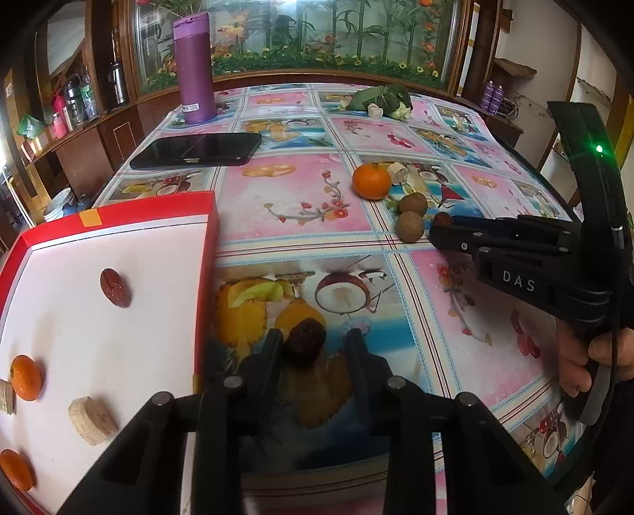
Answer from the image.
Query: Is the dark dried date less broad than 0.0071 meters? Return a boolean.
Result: false
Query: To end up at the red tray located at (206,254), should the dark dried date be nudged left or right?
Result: left
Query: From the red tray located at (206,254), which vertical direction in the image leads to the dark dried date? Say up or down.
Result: down
